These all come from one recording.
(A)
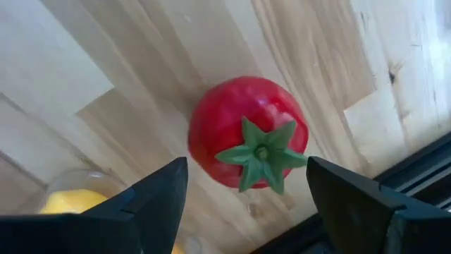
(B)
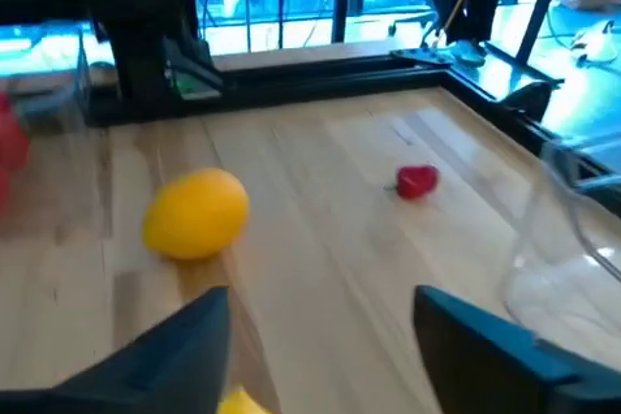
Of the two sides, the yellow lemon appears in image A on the left.
